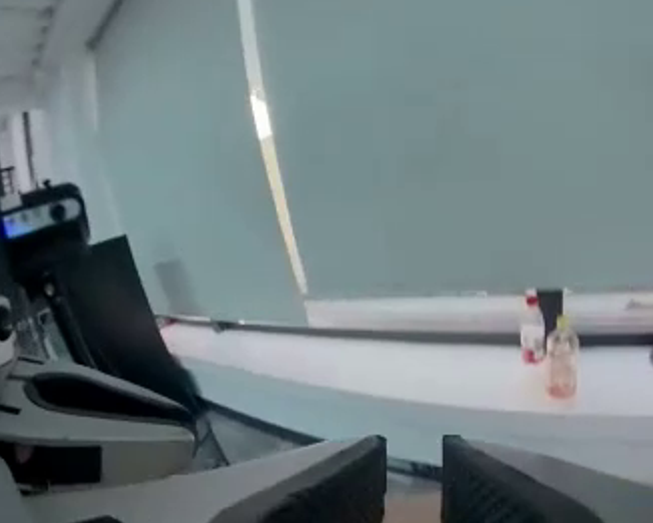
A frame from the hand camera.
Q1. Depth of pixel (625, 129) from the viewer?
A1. 50.8 cm.

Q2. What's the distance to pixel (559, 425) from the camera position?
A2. 57.2 cm.

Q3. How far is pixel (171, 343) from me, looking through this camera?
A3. 175.4 cm.

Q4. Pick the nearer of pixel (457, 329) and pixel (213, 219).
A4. Pixel (457, 329).

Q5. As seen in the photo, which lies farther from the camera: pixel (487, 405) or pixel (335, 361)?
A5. Pixel (335, 361).

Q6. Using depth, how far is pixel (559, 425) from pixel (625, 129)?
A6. 82.5 cm.

